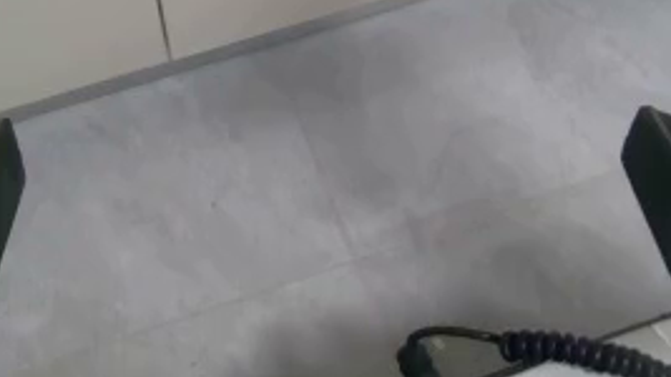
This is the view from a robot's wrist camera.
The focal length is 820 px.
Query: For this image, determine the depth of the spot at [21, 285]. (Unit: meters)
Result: 0.802
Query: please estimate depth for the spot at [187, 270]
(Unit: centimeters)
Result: 82.7
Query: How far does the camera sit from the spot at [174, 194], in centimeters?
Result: 85.3
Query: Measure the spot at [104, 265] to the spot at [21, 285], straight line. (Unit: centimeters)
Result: 8.4
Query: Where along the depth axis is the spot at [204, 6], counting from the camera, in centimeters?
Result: 73.5
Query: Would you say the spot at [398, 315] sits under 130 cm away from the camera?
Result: yes
